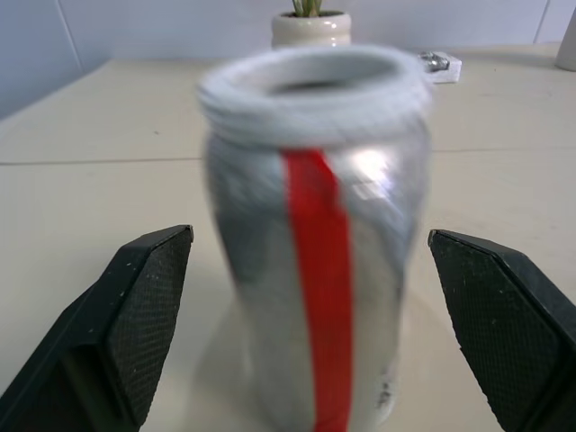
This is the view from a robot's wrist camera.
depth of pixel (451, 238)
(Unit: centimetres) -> It's 9.1 centimetres away.
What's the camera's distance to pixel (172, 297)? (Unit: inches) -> Depth: 3.3 inches.
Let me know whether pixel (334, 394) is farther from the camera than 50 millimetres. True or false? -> True.
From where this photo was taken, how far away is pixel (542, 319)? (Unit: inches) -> It's about 2.4 inches away.
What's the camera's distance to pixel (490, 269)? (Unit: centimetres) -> Roughly 7.3 centimetres.
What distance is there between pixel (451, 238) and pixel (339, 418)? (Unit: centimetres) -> About 5.8 centimetres apart.
